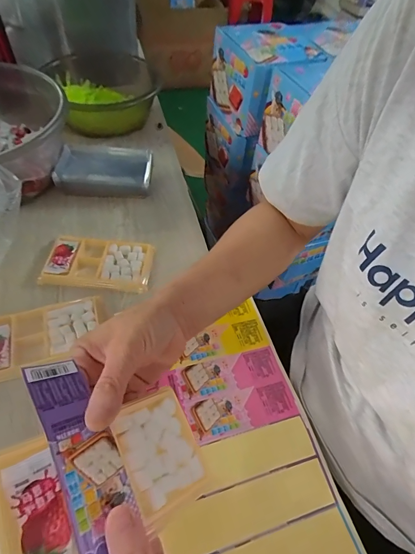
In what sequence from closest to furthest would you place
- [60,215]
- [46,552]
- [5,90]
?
[46,552], [60,215], [5,90]

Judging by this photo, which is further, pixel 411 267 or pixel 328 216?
pixel 328 216

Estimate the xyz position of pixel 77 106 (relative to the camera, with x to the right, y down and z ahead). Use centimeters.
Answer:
(-21.2, -27.8, 52.9)

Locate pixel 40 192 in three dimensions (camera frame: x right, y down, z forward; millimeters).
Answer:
(-254, -127, 491)

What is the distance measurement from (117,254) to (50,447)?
284 mm

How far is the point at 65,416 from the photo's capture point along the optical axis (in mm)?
202

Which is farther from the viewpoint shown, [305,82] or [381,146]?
[305,82]

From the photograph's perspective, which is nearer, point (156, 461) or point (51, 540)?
point (51, 540)

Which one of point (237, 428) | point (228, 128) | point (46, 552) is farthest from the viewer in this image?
point (228, 128)

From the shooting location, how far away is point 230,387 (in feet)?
1.14

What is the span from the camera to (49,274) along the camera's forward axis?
0.41m

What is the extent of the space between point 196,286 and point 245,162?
0.49 m

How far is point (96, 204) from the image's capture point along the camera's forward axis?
19.88 inches

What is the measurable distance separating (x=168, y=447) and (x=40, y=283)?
0.929ft

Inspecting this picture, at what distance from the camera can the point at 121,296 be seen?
408 millimetres

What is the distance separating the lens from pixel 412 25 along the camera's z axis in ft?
0.61

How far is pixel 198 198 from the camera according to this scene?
5.561 ft

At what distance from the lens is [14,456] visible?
0.579ft

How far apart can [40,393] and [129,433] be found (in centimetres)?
6.4

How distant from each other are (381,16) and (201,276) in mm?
222

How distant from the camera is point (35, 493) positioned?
17.0 centimetres

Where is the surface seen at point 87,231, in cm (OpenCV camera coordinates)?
(-17.3, -6.5, 46.4)

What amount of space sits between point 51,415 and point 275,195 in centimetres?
29.0
